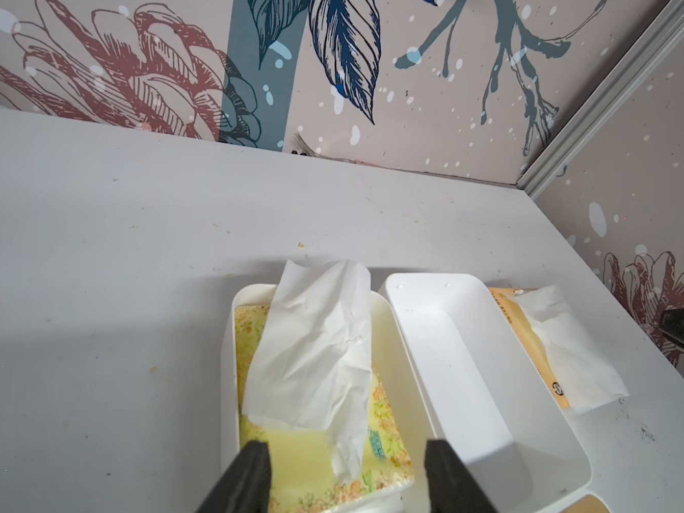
Determine if the yellow floral tissue pack is positioned left of the end effector.
yes

How far does the tissue paper at pixel <307, 384> sit to either side of the jaws? (Unit: inches) Roughly is fine.
left by 1 in

How far to go forward till I'm level with the tissue paper at pixel <307, 384>? (Unit: inches) Roughly is fine.
around 3 in

I need the approach-axis distance from the fingertips to the yellow floral tissue pack. (Unit: inches) Roughly is fine.
around 2 in

